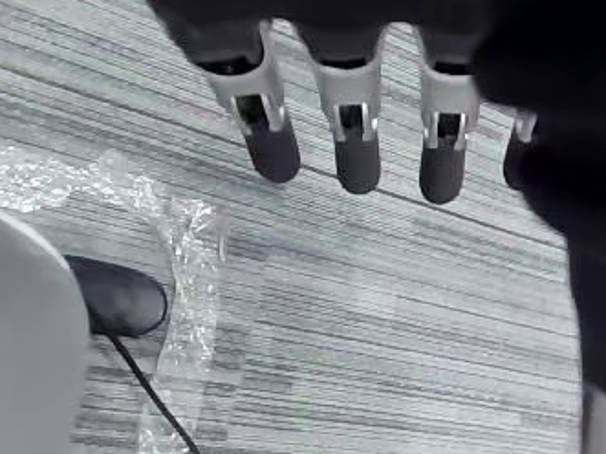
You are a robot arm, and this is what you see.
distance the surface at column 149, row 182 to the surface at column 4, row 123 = 0.123 m
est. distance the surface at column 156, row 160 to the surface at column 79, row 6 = 0.149 m
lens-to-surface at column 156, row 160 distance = 0.580 m
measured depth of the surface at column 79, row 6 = 0.570 m
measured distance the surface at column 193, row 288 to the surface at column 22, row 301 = 0.389 m
